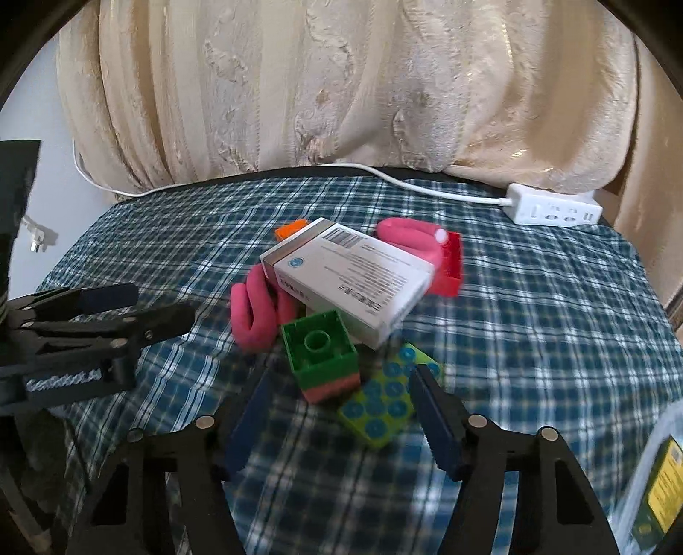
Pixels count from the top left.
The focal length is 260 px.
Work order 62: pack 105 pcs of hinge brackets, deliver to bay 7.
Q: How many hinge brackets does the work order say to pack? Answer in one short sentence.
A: The work order says to pack 105 pcs of hinge brackets.
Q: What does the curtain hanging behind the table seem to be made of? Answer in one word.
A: Fabric
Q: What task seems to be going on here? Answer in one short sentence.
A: A robot gripper seems to be reaching for a small pile of objects on a table.
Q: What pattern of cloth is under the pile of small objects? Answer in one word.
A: Checked
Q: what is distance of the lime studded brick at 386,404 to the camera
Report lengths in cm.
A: 12.9 cm
